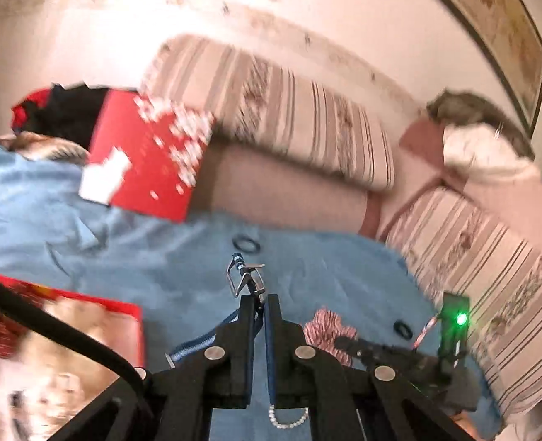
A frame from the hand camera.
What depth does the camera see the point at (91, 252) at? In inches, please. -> 12.7 in.
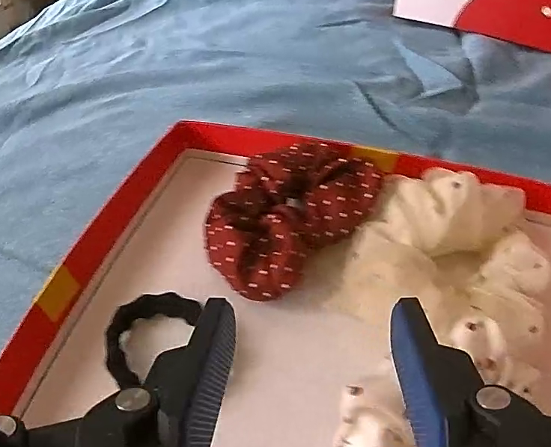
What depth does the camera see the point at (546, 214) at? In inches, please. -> 9.3 in.
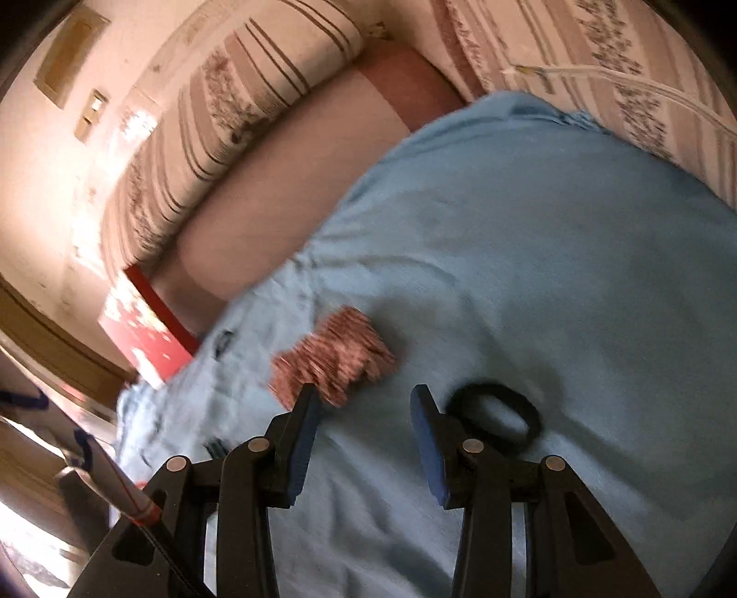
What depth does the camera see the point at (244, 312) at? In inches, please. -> 16.3 in.
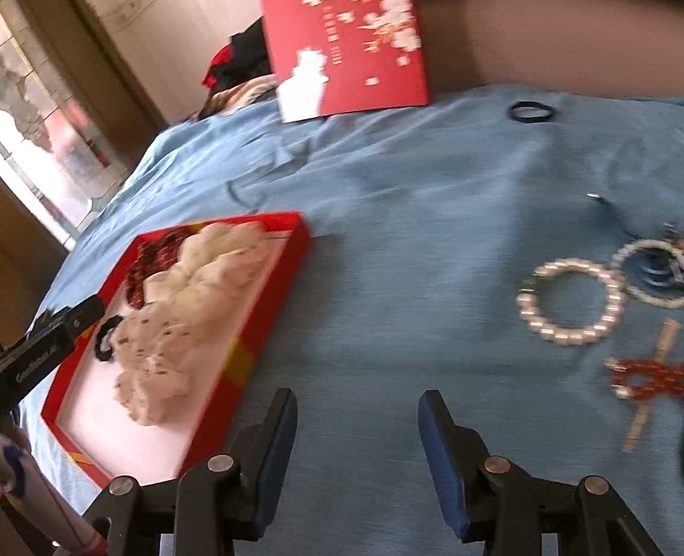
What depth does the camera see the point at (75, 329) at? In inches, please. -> 6.9 in.
